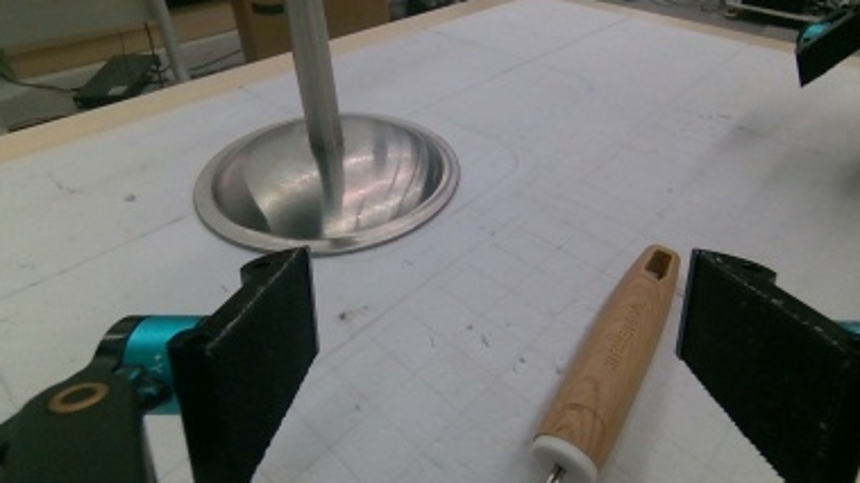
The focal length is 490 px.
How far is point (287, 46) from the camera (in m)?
1.727
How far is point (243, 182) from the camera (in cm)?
27.1
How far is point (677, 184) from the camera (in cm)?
28.9
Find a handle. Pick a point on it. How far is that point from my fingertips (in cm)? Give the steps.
Where the fingertips would meet: pixel (494, 279), depth: about 11.2 cm
Handle: pixel (582, 427), depth: about 14.4 cm
Forward = object depth - fingertip depth = 14.4 - 11.2 = 3.2 cm
Right of the fingertips: about 2.9 cm
Down from the fingertips: about 4.5 cm
Distance = sqrt(forward^2 + right^2 + down^2) = sqrt(3.2^2 + 2.9^2 + 4.5^2) = 6.2 cm
